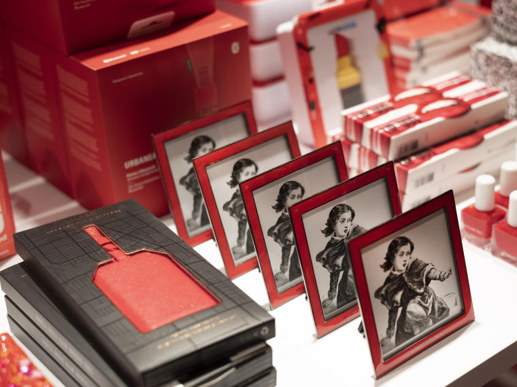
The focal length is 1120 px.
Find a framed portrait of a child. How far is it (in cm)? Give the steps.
Pixel: (411, 282)
Edge pixels: (387, 372), (433, 198)
Size in pixels = √((433 − 387)² + (372 − 198)²) = 180 px
Actual size ≈ 14.6 cm
Distance = focal length × actual size / size in pixels = 1120 × 14.6 / 180 = 90.8 cm
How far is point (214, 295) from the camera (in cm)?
86.9
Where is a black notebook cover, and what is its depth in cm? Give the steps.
Pixel: (110, 326)
Edge pixels: (18, 232), (237, 350)
Size in pixels = √((237 − 18)² + (350 − 232)²) = 249 px
Actual size ≈ 19.0 cm
Distance = focal length × actual size / size in pixels = 1120 × 19.0 / 249 = 85.5 cm
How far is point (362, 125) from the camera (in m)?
1.10
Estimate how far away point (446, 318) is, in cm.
94.2
